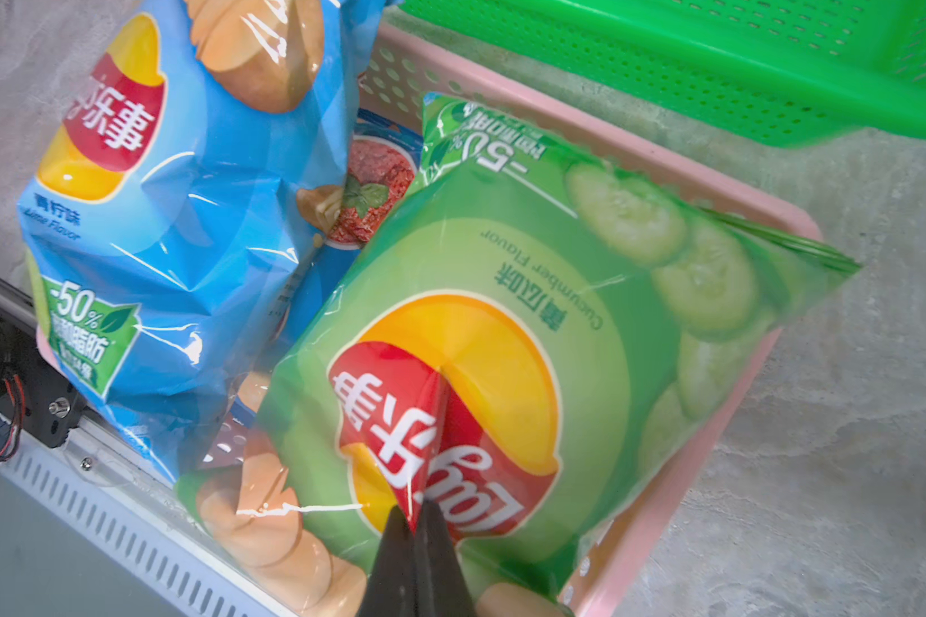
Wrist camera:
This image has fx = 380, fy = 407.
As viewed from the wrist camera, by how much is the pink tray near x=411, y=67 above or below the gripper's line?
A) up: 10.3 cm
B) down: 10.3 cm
A) up: 10.3 cm
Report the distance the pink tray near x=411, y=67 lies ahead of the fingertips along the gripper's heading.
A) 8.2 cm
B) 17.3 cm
B) 17.3 cm
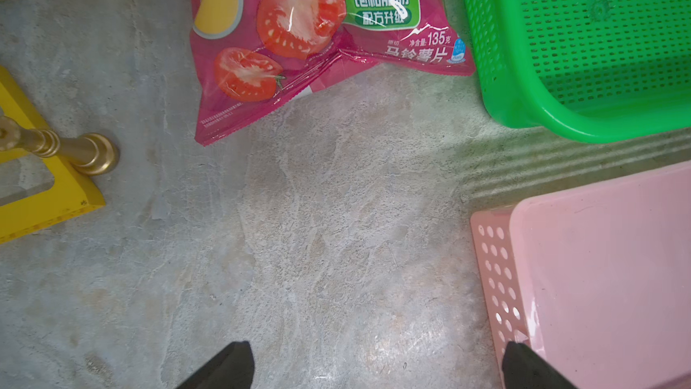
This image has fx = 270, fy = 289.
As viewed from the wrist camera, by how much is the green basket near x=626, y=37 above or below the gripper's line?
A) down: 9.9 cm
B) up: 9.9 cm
B) up: 9.9 cm
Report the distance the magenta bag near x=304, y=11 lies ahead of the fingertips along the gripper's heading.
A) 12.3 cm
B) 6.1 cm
A) 12.3 cm
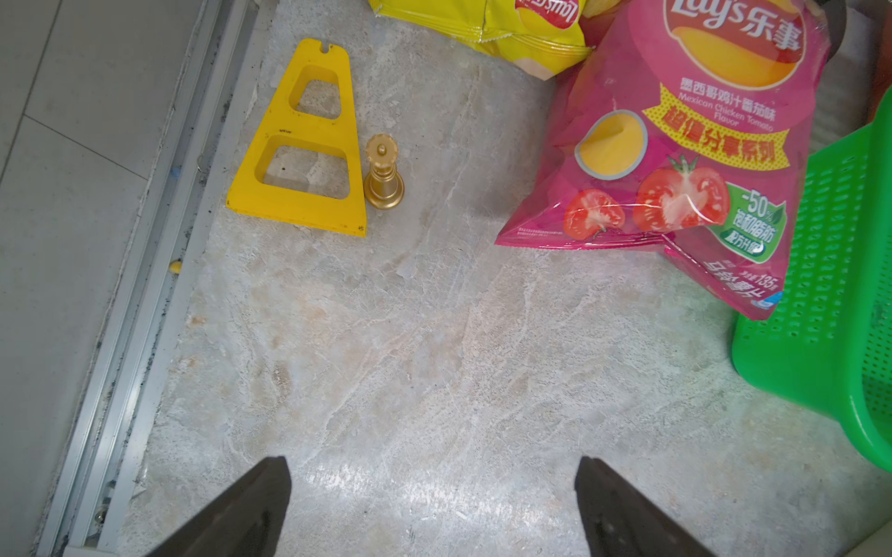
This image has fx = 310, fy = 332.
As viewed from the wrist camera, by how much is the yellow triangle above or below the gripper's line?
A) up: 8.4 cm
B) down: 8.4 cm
A) up: 8.4 cm
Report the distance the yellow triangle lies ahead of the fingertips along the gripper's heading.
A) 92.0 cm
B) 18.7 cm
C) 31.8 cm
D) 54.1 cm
B) 18.7 cm
